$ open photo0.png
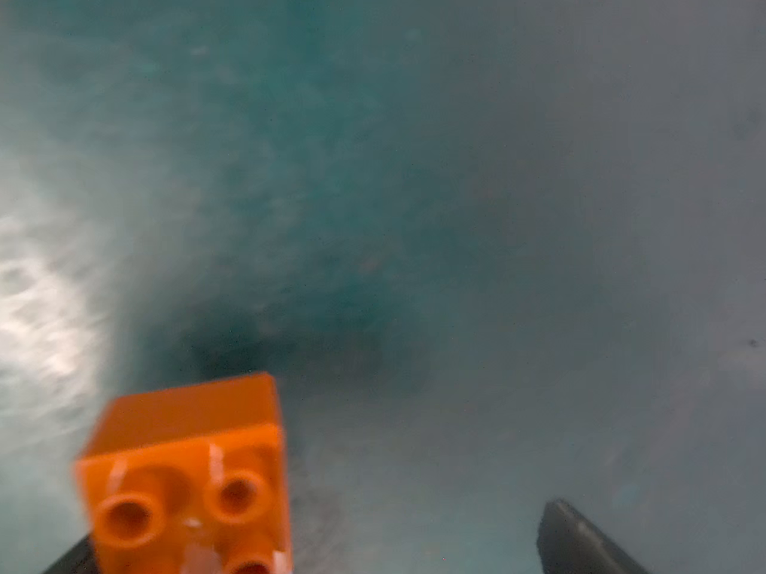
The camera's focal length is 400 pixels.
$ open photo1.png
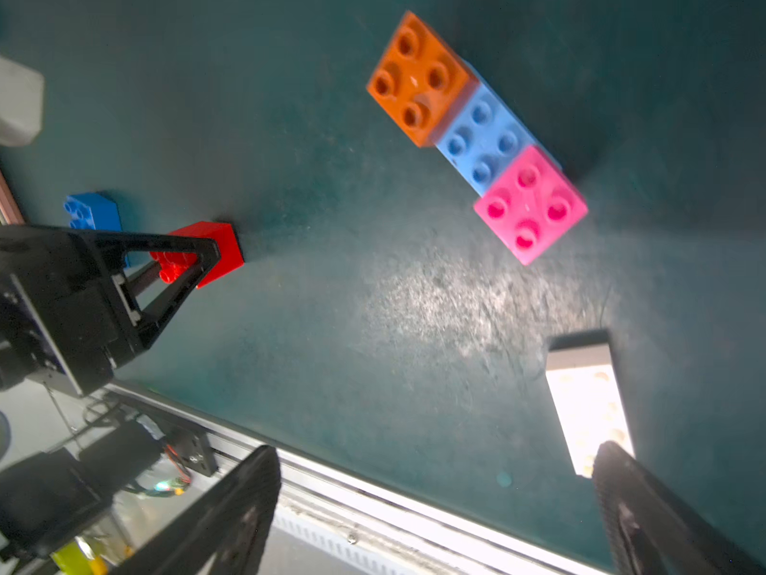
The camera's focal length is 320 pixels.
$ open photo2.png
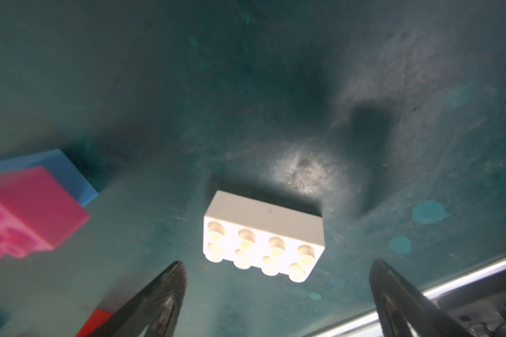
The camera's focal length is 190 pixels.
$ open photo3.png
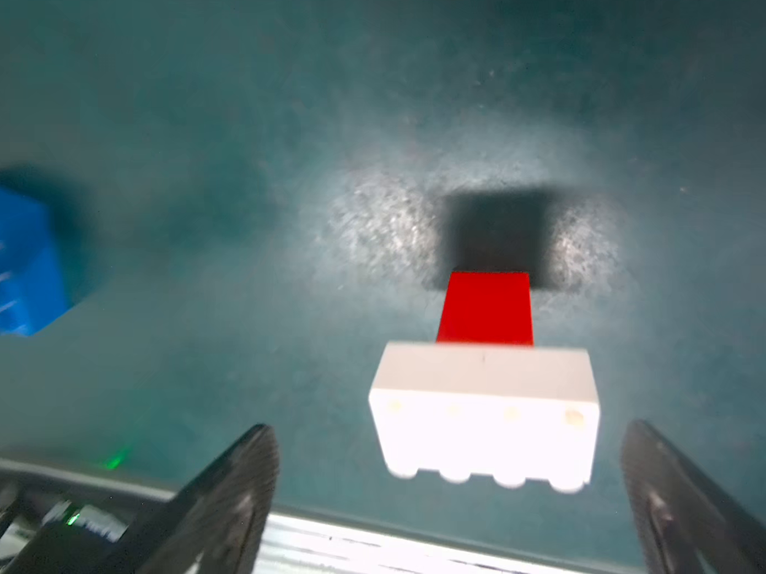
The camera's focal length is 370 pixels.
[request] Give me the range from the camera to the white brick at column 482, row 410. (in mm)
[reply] 106 millimeters
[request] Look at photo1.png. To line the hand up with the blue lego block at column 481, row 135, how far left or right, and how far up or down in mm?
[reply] right 23 millimeters; up 79 millimeters
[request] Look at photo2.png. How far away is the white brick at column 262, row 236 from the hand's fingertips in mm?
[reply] 18 millimeters
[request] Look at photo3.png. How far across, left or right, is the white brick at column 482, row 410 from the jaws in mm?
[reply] right 12 millimeters
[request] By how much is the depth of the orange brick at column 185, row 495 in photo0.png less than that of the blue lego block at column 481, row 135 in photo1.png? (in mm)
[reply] 73 millimeters
